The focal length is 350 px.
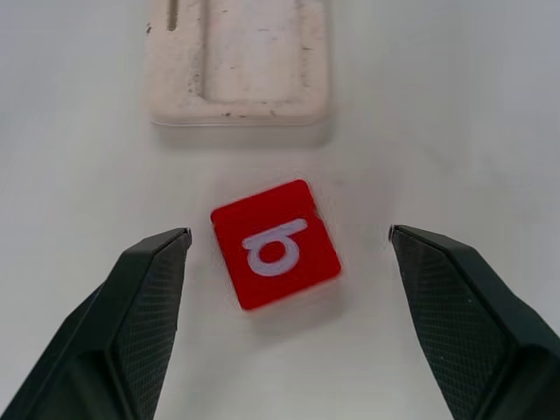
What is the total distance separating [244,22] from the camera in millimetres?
131

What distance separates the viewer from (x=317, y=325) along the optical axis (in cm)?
12.0

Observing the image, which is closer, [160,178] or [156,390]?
[156,390]

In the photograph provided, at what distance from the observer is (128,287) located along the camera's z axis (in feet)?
0.214

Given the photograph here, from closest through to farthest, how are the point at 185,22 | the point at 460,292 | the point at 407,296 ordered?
the point at 460,292 < the point at 407,296 < the point at 185,22

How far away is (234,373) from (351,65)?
0.411 ft

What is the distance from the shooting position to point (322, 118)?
0.134m

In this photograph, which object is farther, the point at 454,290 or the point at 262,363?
the point at 262,363

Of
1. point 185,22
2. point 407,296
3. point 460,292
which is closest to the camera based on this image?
point 460,292

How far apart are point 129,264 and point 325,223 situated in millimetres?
76

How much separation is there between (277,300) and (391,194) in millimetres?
61

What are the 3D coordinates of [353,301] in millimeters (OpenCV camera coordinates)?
(27, 32, 121)

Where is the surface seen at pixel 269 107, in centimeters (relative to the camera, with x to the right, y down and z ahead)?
(-0.2, -3.7, 12.5)

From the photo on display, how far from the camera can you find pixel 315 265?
0.360 feet

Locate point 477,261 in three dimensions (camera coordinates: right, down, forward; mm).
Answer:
(42, 11, 71)

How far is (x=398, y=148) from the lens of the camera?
0.137 m

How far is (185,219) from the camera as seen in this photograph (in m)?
0.129

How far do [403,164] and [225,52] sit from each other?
0.081m

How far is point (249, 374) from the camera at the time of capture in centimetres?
11.7

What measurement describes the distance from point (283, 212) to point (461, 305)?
2.38 inches

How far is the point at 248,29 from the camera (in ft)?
0.430
